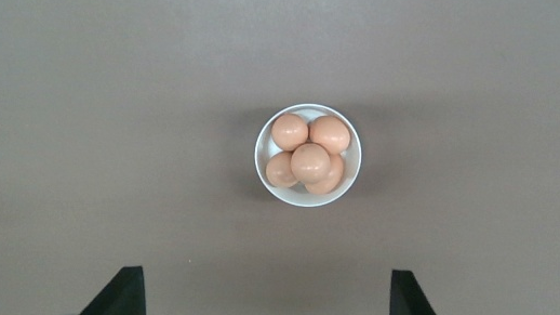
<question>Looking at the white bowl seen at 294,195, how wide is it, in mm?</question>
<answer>Roughly 120mm.</answer>
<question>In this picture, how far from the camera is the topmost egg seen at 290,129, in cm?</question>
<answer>46.0cm.</answer>
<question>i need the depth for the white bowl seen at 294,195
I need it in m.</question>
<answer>The camera is 0.492m from the white bowl seen at 294,195.</answer>
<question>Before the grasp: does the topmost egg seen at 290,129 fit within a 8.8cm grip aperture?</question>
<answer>yes</answer>
